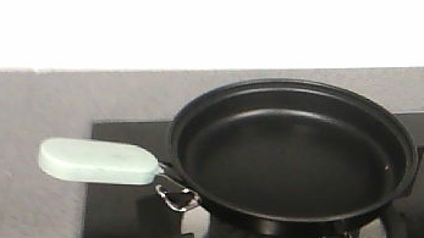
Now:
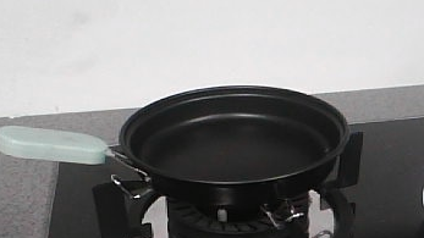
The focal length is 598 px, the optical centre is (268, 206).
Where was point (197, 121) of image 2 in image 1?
[249, 116]
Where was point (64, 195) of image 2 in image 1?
hidden
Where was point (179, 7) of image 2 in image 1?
out of view
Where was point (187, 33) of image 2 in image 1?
out of view
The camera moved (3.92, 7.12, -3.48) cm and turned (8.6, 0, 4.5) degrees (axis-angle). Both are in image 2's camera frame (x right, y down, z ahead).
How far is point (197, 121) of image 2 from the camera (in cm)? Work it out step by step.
Match in image 1: (249, 116)
Lens distortion: small
With the camera's turn undone = (249, 116) rotated by (-8.6, 0, -4.5) degrees = (246, 208)
Parallax in y = 208 - 121 = 87 px
Pixels from centre = 208 - 206 = 2 px
Depth = (focal length * move down - pixels from centre * move ahead) / parallax = (598 * 7.12 - 2 * (-3.48)) / 87 = (4257.76 - (-6.96)) / 87 = 4264.72 / 87 = 49.0 cm
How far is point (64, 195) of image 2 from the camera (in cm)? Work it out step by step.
Match in image 1: hidden, so can't triangulate
Estimated depth ≈ 52.3 cm
